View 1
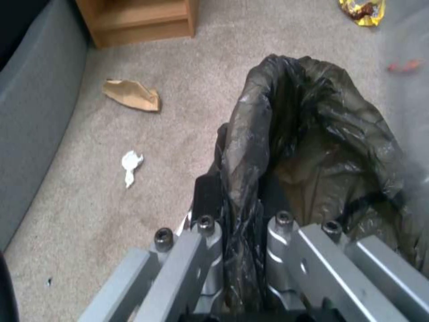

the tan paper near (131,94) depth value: 26.7 inches.
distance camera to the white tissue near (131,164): 22.9 inches.
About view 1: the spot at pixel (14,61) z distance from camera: 21.8 inches.
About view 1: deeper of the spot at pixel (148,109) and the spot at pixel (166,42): The spot at pixel (166,42).
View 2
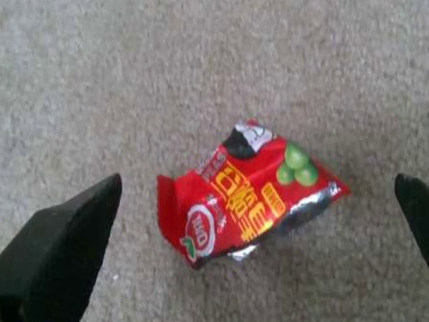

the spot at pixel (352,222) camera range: 4.9 inches.
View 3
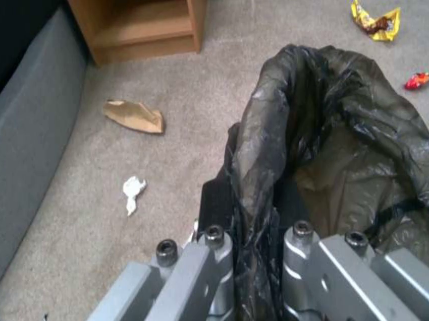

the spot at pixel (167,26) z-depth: 35.5 inches.
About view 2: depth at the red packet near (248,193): 5.1 inches.
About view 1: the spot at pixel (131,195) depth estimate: 21.8 inches.
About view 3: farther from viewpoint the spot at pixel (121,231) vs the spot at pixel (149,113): The spot at pixel (149,113).
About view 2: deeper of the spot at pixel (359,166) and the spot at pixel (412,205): The spot at pixel (359,166).
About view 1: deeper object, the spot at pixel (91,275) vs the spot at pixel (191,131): The spot at pixel (191,131).
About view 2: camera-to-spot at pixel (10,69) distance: 6.3 inches.
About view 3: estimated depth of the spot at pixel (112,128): 29.8 inches.
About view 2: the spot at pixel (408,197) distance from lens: 4.2 inches.
